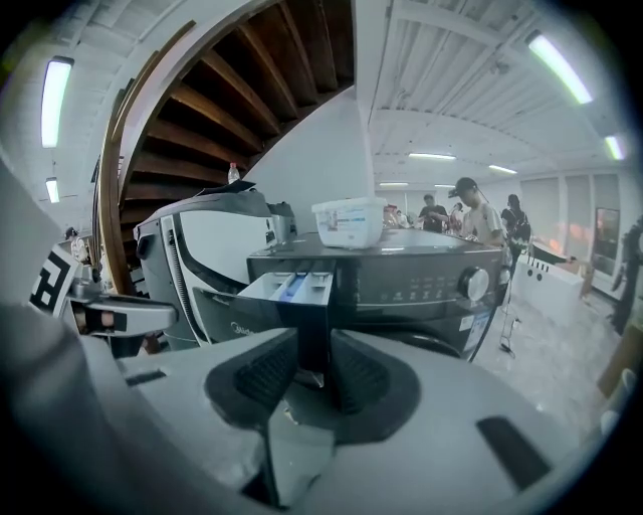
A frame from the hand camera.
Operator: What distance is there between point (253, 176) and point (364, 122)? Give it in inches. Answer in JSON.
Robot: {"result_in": 58.6}
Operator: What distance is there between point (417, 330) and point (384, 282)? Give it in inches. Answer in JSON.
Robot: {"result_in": 5.1}
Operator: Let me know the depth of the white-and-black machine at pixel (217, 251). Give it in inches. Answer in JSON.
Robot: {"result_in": 19.0}
